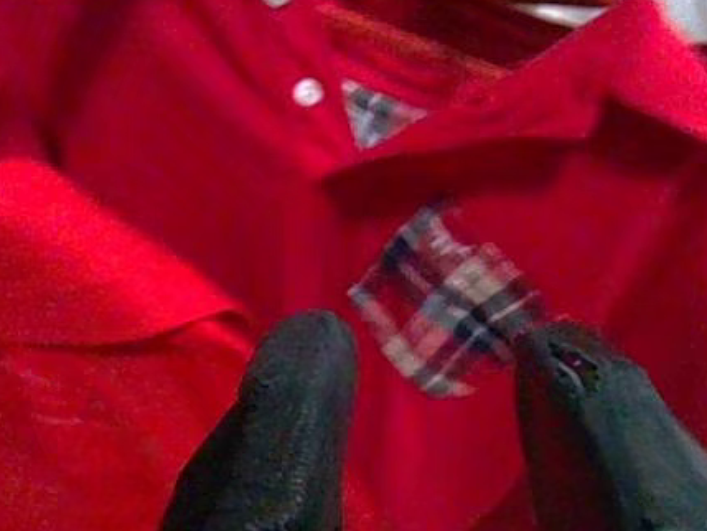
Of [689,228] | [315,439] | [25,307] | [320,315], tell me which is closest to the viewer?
[315,439]

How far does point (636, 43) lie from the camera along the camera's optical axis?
0.732ft

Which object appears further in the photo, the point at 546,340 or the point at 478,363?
the point at 478,363

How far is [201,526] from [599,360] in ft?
0.161

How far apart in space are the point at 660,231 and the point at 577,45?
3.16 inches

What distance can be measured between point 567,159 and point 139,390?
0.186 meters

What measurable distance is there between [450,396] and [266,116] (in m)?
0.156

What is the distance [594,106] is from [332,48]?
122mm

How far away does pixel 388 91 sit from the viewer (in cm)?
30.8

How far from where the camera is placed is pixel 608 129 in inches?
10.11

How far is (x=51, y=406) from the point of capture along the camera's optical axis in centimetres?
18.9

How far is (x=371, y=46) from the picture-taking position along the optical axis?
305 millimetres

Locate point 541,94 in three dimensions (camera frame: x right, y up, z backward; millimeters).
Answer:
(68, 62, -243)

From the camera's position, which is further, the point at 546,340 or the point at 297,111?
the point at 297,111

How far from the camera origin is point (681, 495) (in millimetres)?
60

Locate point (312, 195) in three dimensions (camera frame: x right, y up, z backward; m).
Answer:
(-0.018, 0.031, -0.298)

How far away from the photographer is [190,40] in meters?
0.291

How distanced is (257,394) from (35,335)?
0.123 m

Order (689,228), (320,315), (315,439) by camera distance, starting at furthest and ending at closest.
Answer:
(689,228) > (320,315) > (315,439)

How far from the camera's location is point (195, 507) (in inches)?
2.58

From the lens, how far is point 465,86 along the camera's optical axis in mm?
300

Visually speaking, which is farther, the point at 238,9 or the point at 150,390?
the point at 238,9

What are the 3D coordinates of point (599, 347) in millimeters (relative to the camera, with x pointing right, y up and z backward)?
(31, -10, -83)
